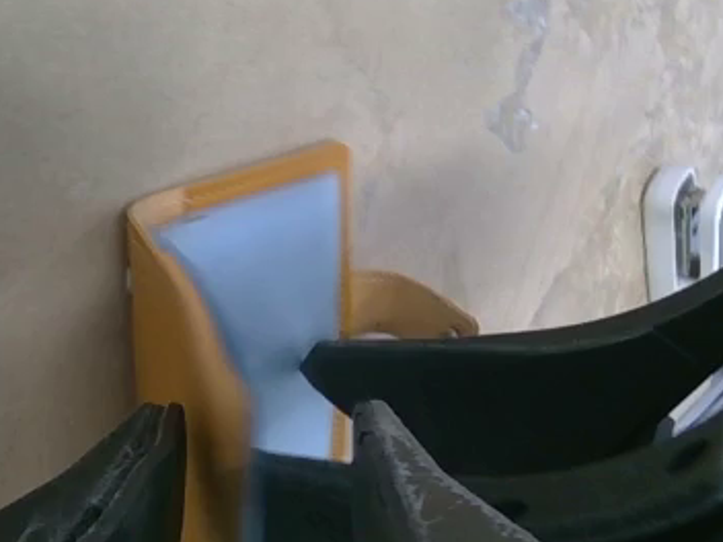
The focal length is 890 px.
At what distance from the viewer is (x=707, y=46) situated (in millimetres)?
464

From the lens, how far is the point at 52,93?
168 mm

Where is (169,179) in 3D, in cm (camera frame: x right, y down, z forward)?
(-4.4, -2.1, 19.8)

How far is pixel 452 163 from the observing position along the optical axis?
294mm

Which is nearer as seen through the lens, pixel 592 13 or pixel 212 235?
pixel 212 235

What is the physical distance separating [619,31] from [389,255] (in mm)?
165

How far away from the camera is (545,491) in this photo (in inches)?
5.99

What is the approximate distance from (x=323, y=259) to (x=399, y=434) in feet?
0.42

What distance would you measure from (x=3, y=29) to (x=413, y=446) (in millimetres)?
106

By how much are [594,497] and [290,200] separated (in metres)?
0.12

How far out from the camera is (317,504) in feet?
0.57

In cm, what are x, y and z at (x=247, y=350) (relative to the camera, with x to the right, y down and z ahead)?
(-3.0, 2.1, 23.0)

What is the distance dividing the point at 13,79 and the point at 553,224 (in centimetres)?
25.5

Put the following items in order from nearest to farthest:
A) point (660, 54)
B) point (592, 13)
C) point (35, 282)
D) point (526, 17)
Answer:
point (35, 282) < point (526, 17) < point (592, 13) < point (660, 54)

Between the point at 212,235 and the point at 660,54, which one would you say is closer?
the point at 212,235

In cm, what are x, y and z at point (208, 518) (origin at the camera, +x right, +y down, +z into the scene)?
(-3.2, 5.2, 18.4)

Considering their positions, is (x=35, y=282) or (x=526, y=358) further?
(x=526, y=358)

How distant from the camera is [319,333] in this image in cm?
25.1

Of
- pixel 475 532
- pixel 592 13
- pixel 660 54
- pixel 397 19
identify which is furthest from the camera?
pixel 660 54

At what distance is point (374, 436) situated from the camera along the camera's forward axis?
124mm

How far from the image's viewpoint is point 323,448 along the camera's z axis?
0.859 feet

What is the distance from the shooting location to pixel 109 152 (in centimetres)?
18.3

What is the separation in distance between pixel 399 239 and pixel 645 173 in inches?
8.19
